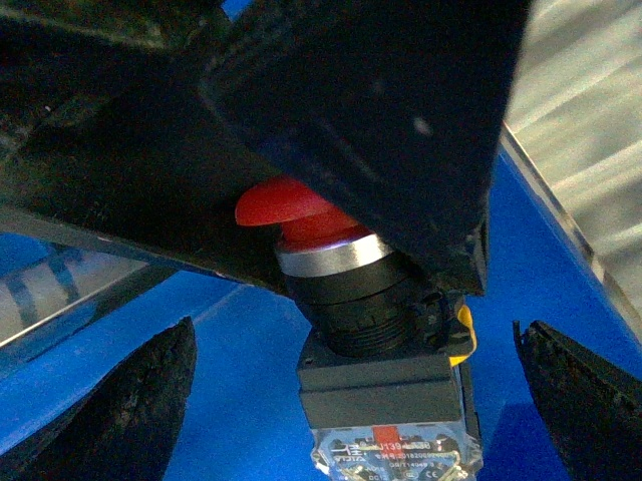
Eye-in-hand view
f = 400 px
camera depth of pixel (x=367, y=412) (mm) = 88
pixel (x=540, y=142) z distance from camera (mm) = 870
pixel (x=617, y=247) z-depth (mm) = 868
